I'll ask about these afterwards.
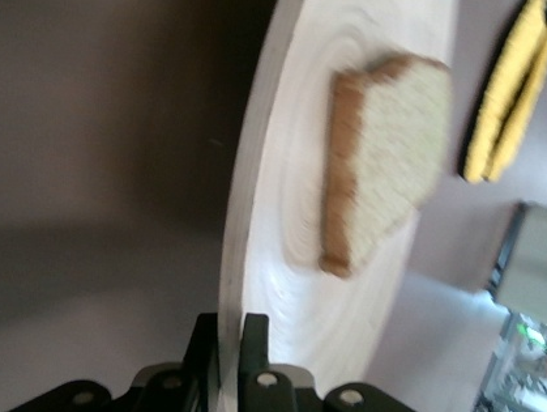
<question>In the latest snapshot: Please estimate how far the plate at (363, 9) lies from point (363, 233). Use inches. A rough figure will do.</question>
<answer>4 inches.</answer>
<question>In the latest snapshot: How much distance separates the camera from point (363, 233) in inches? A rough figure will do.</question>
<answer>11 inches.</answer>
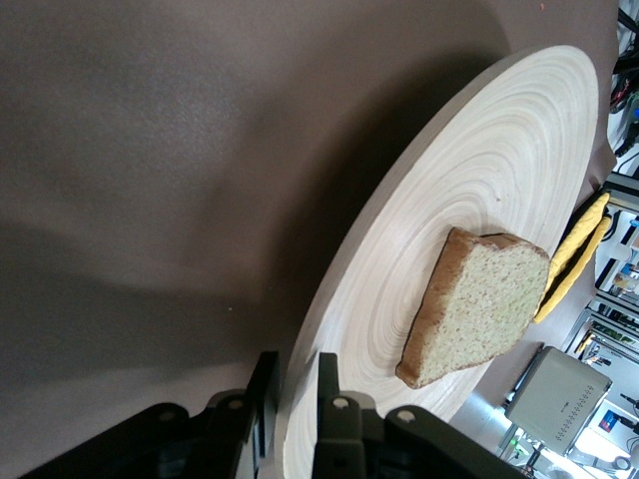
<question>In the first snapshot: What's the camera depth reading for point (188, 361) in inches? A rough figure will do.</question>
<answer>5 inches.</answer>
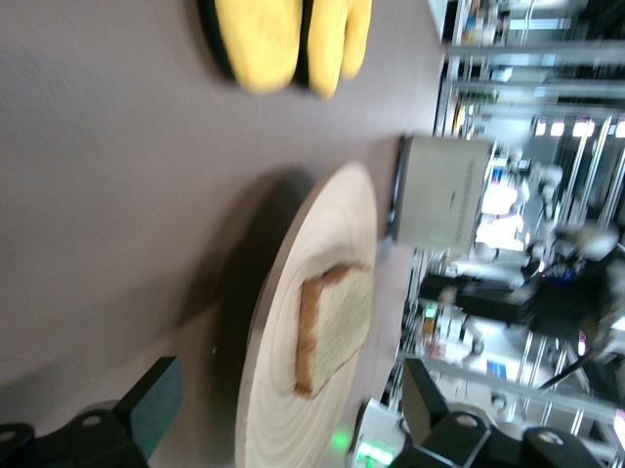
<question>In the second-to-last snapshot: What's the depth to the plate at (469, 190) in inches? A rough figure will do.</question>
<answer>9 inches.</answer>
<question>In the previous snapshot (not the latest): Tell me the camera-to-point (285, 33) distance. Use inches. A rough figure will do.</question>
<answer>5 inches.</answer>
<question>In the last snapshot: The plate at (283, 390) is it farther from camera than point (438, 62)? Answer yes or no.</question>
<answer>No.</answer>
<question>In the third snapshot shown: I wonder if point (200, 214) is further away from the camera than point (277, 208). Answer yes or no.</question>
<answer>No.</answer>
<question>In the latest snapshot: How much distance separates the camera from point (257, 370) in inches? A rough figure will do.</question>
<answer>8 inches.</answer>
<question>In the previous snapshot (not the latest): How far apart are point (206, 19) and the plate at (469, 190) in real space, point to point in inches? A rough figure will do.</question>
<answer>7 inches.</answer>
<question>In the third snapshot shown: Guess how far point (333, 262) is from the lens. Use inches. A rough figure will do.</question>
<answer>16 inches.</answer>
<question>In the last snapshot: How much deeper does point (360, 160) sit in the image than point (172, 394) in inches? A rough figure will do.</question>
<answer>15 inches.</answer>
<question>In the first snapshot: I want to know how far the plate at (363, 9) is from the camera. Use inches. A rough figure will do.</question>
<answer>9 inches.</answer>
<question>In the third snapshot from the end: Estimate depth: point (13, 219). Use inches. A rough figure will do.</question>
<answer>7 inches.</answer>
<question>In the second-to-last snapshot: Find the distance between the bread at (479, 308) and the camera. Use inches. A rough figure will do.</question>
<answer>11 inches.</answer>
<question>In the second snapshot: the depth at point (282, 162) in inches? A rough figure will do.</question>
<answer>6 inches.</answer>
